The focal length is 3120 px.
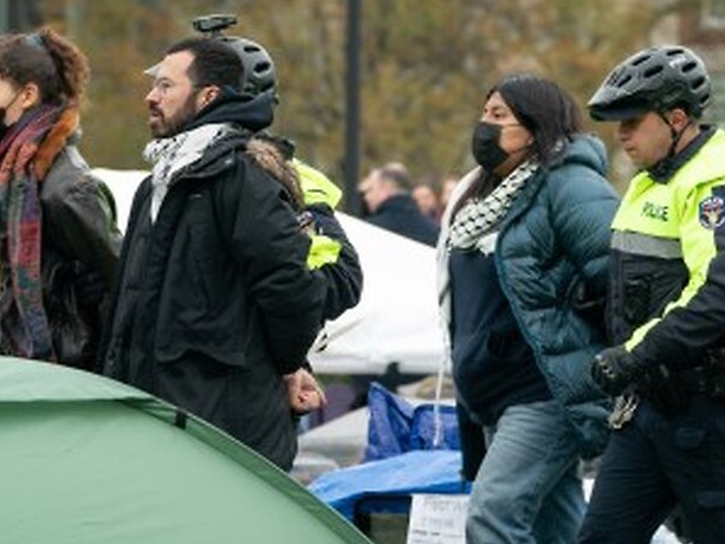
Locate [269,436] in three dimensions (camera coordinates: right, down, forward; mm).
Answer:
(-251, 444, 8390)

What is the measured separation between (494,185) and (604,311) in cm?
60

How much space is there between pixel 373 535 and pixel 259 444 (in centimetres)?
150

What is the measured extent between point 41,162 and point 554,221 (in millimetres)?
1459

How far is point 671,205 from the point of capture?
8.40m

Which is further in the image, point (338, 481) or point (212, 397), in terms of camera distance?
point (338, 481)

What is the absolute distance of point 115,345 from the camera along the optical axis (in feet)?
27.5

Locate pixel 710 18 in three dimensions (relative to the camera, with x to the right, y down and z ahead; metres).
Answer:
(6.84, -4.99, 61.48)

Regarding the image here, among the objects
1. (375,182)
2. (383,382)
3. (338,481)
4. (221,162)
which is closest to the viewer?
(221,162)

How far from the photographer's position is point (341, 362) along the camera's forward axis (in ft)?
46.3

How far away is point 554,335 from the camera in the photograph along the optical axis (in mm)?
8761

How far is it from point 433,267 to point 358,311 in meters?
0.75

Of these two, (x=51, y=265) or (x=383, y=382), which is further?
(x=383, y=382)

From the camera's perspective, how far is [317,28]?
1884 inches

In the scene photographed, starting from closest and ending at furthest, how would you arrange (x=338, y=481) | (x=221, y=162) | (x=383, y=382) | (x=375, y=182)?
(x=221, y=162)
(x=338, y=481)
(x=383, y=382)
(x=375, y=182)

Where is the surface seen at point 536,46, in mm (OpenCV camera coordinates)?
(2793, -3620, 50165)

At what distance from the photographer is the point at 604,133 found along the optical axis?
48.5 m

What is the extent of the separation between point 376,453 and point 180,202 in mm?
2956

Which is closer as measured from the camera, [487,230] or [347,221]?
[487,230]

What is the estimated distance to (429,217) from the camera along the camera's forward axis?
739 inches

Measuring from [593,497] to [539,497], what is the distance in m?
0.29

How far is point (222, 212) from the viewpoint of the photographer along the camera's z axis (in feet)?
27.2

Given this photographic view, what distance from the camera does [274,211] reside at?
8.26 m
